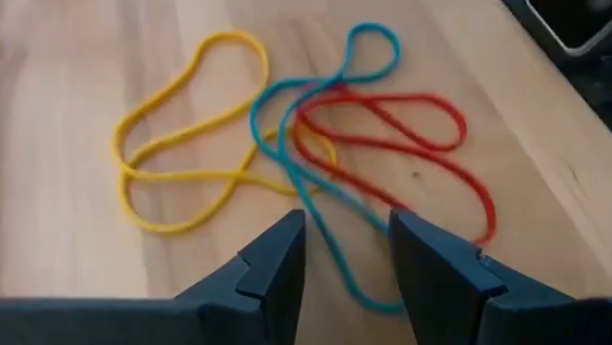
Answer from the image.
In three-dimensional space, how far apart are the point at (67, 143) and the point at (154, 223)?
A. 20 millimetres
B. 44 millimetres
B
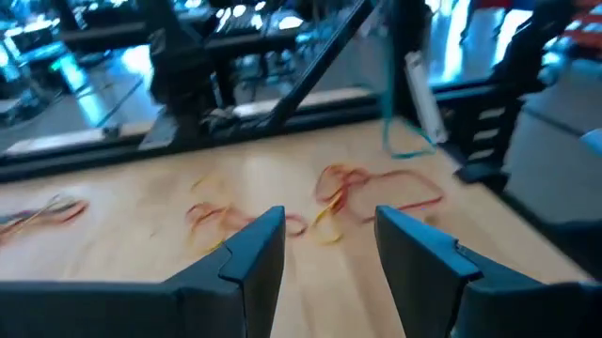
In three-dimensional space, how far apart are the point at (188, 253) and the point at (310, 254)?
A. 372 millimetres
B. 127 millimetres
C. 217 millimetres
B
